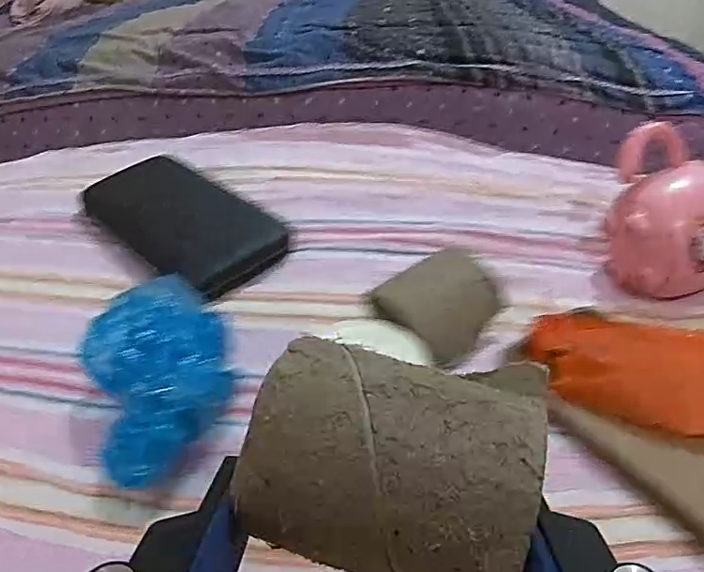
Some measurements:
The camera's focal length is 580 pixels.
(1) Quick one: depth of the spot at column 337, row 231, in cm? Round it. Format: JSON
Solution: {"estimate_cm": 35}
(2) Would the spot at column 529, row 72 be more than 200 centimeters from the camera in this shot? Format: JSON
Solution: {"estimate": false}
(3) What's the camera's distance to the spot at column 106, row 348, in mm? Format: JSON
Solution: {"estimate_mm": 215}
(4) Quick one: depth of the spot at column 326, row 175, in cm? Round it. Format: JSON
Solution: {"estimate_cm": 40}
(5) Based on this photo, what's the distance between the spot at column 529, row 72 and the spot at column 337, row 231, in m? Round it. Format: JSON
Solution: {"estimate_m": 0.61}
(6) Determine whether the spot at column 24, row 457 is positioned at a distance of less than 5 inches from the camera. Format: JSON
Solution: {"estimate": false}
